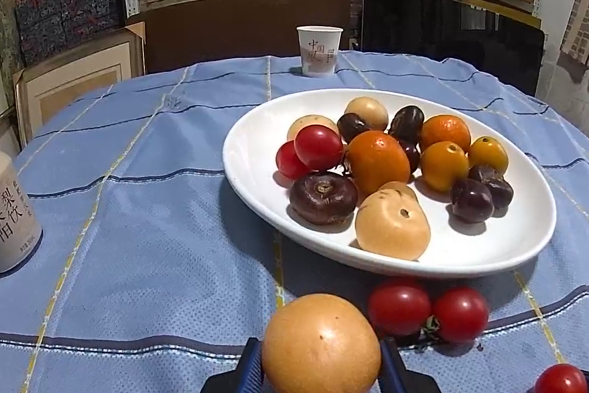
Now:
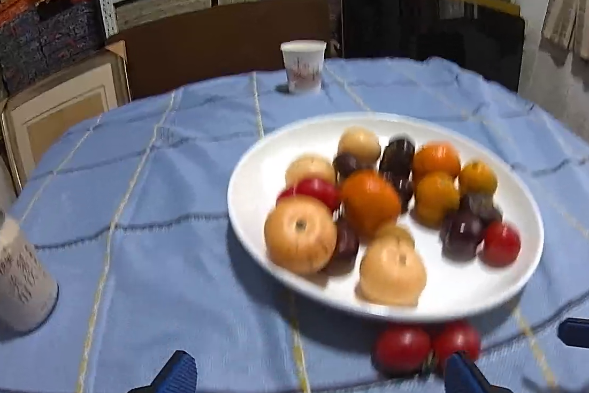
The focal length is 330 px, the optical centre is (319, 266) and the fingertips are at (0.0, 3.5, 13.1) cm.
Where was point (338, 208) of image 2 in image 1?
[340, 164]
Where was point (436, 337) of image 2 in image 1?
[438, 300]
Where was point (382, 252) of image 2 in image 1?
[382, 203]
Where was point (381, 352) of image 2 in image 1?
[374, 309]
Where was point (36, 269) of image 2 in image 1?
[21, 206]
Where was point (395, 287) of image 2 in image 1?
[395, 239]
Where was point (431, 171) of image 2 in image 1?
[440, 140]
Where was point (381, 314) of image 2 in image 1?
[377, 260]
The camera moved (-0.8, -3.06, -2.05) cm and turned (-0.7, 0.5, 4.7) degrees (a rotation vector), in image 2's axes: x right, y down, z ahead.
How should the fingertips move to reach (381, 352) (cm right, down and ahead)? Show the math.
Match in image 1: (374, 309)
Lens distortion: small
With the camera's turn undone = (374, 309) rotated by (0.7, -0.5, -4.7) degrees = (374, 300)
Shift in y = 300 - 352 = -52 px
Pixels from centre = 300 - 266 = 34 px
Depth = (focal length · move down - pixels from centre · move ahead) / shift = (330 · (-3.06) - 34 · (-2.05)) / (-52) = (-1009.8 - (-69.7)) / (-52) = -940.1 / (-52) = 18.1 cm
Right of the camera ≈ 3.5 cm
Down from the camera ≈ 4.9 cm
Offset = (right, down, depth) - fingertips = (3.5, 4.9, 18.1) - (0.0, 3.5, 13.1) = (3.5, 1.4, 5.0) cm
Between the fingers? no
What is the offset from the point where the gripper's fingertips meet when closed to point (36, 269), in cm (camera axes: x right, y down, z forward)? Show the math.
Match in image 1: (21, 206)
Lens distortion: too large to triangulate
Depth ≈ 18.9 cm
Right of the camera ≈ -22.5 cm
Down from the camera ≈ 0.2 cm
Offset = (right, down, depth) - fingertips = (-22.5, 0.2, 18.9) - (0.0, 3.5, 13.1) = (-22.5, -3.3, 5.8) cm
Between the fingers? no
